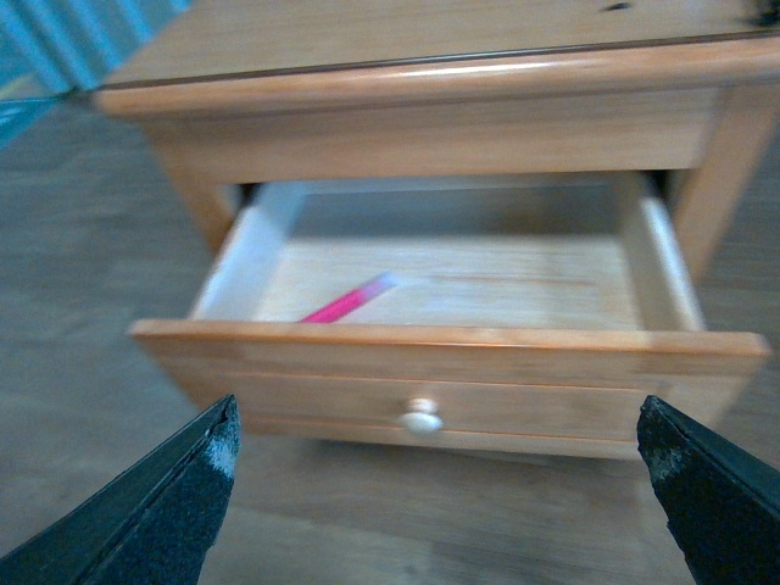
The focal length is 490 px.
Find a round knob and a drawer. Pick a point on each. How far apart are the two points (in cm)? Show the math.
Round knob: at (421, 421), depth ~ 32.4 cm
Drawer: at (540, 310), depth ~ 40.7 cm
Difference across the image ~ 12.8 cm
Depth difference = 40.7 - 32.4 = 8.3 cm
Total distance = sqrt(difference across the image**2 + depth difference**2) = sqrt(12.8**2 + 8.3**2) = 15.3 cm
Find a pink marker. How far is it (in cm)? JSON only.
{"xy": [374, 287], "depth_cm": 44.5}
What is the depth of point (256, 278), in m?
0.444
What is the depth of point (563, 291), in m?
0.416
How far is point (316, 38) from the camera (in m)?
0.352
